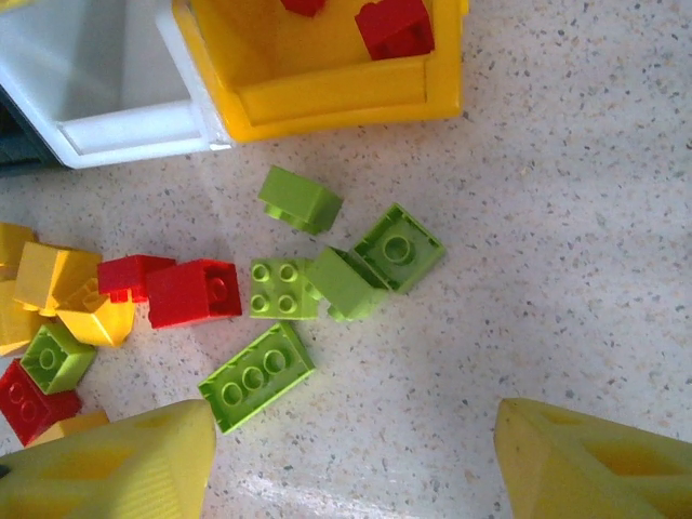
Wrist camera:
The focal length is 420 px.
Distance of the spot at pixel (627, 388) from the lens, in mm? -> Depth: 184 mm.
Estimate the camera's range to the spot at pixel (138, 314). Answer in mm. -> The spot at pixel (138, 314) sits about 272 mm away.
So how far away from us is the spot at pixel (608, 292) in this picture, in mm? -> That's 190 mm.
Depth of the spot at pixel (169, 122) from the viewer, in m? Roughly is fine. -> Roughly 0.23 m from the viewpoint.
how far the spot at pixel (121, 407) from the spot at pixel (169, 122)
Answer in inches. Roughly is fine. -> Looks like 7 in.
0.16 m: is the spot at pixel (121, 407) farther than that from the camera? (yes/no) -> yes
